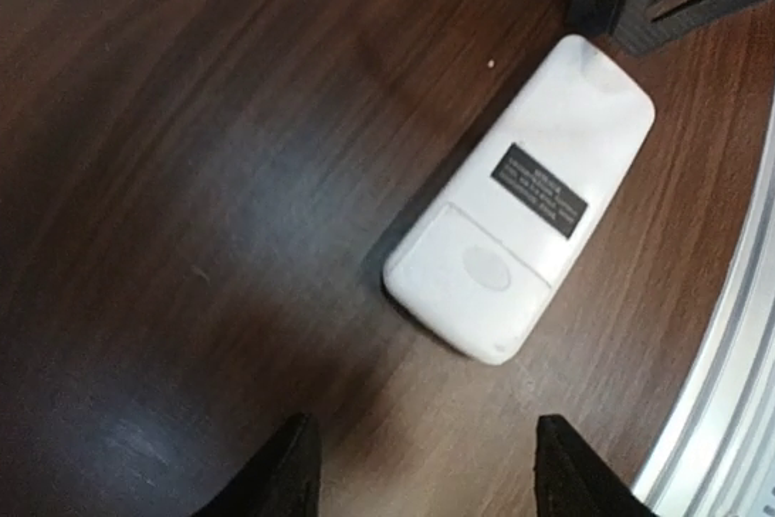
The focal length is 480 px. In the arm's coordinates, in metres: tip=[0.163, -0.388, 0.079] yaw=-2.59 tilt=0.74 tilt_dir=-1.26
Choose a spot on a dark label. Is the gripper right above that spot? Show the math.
Dark label: at (518, 172)
Going straight down, the gripper lands at: (385, 396)
Offset right in the image ≈ 0.042 m
Offset up in the image ≈ 0.078 m
Image right, in the arm's axes = (cos(yaw), sin(yaw)) = (cos(-2.59), sin(-2.59)) = (-0.852, -0.524)
Image up, in the arm's axes = (-sin(yaw), cos(yaw)) = (0.524, -0.852)
Move = offset right × image right + offset up × image up = 0.042 × (-0.852, -0.524) + 0.078 × (0.524, -0.852) = (0.005, -0.088) m
Target = tip + move = (0.163, -0.388) + (0.005, -0.088) = (0.168, -0.476) m
Distance to move = √(0.005² + (-0.088)²) = 0.088 m
Lined up (within 0.02 m)? 0.088 ≥ 0.02, so no
